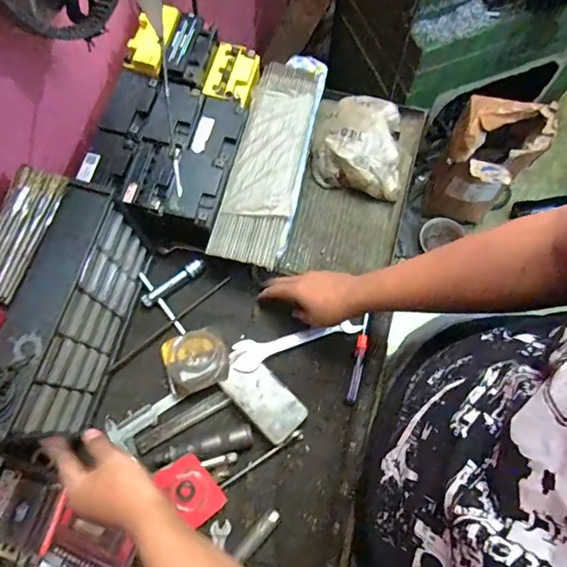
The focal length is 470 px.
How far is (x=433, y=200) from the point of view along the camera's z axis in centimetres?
147.8

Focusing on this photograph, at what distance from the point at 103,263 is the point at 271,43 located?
118.6 centimetres

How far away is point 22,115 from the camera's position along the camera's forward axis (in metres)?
0.585

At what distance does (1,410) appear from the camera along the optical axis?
1.557 ft

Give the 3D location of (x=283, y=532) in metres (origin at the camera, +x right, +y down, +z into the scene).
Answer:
(0.000, 0.329, 0.620)

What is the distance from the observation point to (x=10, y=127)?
22.69 inches

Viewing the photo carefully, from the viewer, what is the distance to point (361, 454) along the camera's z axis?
63.1cm

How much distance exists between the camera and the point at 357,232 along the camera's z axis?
75.9 cm

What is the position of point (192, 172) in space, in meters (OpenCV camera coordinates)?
(-0.134, -0.164, 0.692)

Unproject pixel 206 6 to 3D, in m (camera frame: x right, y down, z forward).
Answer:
(-0.226, -0.807, 1.367)

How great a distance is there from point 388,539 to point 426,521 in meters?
0.068

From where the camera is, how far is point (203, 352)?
69.3 centimetres

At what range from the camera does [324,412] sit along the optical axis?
0.690m

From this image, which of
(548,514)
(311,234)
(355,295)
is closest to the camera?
(548,514)

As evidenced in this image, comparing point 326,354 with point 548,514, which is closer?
point 548,514

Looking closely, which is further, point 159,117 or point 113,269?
point 159,117

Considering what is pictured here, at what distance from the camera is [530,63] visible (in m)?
1.331

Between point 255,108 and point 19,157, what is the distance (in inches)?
14.10

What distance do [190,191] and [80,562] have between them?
0.513 m

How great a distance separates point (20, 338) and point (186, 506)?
30.4cm

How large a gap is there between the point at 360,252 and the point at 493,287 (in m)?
0.307

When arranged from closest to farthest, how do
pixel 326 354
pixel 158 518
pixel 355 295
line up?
pixel 158 518
pixel 355 295
pixel 326 354

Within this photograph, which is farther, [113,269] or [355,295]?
[113,269]
